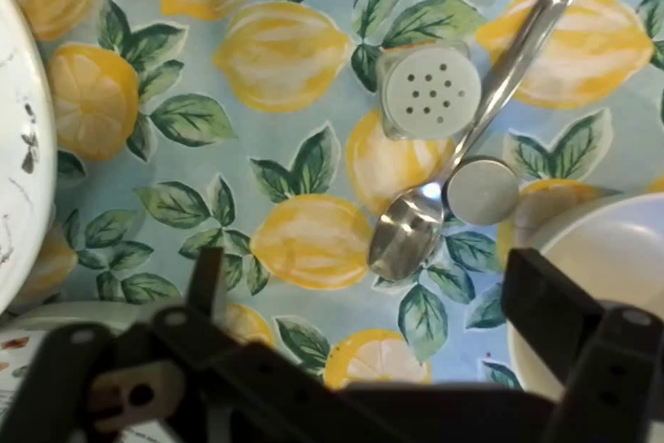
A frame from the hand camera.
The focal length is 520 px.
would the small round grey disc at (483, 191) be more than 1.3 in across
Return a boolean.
true
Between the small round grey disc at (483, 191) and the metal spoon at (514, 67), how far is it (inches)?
That's roughly 2.9 in.
